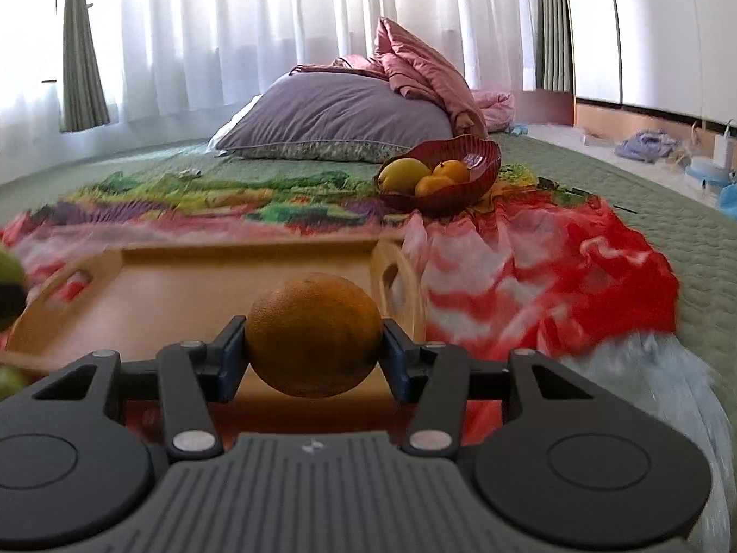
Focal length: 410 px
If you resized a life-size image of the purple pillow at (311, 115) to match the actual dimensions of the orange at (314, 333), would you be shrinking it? yes
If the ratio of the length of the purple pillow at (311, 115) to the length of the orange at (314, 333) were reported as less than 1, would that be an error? yes
